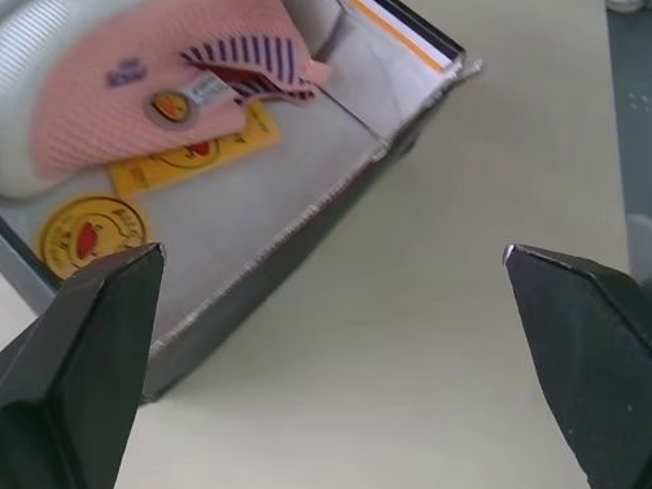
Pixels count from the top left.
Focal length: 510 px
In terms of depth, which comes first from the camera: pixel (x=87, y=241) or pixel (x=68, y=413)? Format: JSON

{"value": "pixel (x=68, y=413)"}

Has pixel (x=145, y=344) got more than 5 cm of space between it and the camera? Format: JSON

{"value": true}

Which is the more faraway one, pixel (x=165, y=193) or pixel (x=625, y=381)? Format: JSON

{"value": "pixel (x=165, y=193)"}

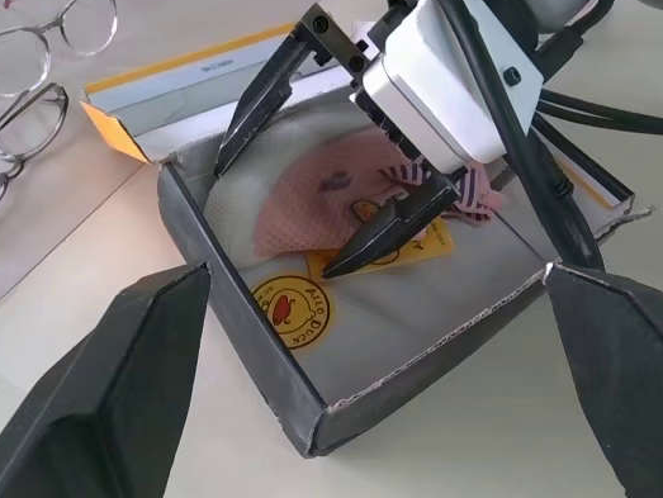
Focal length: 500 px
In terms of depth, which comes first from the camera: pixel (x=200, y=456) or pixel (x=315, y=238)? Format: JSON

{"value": "pixel (x=200, y=456)"}

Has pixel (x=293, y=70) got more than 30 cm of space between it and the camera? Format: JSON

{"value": false}

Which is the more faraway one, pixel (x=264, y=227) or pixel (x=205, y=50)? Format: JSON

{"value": "pixel (x=205, y=50)"}

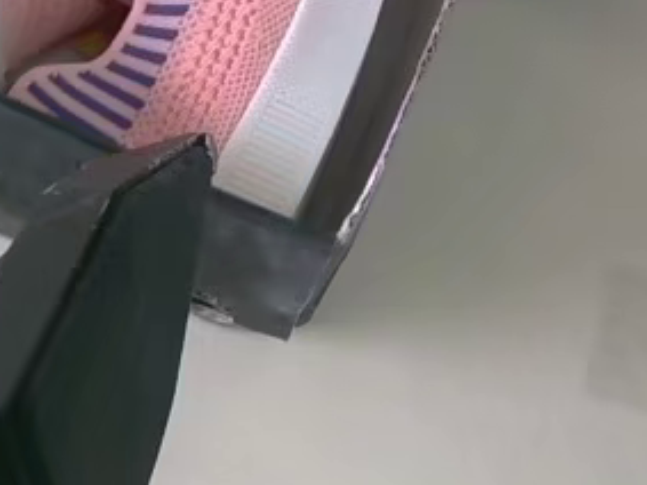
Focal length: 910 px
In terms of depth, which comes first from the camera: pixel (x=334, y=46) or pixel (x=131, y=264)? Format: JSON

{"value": "pixel (x=131, y=264)"}

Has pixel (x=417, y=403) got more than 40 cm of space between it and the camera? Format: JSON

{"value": false}

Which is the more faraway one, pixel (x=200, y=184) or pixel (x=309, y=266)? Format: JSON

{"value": "pixel (x=309, y=266)"}

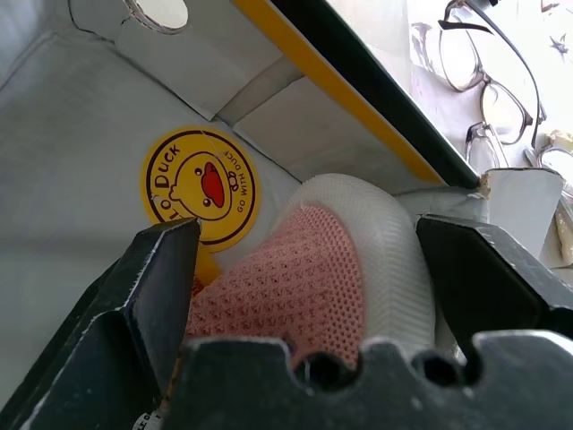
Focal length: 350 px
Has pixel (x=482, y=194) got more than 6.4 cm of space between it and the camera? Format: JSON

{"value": true}

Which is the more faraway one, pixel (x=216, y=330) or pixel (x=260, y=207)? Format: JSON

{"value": "pixel (x=260, y=207)"}

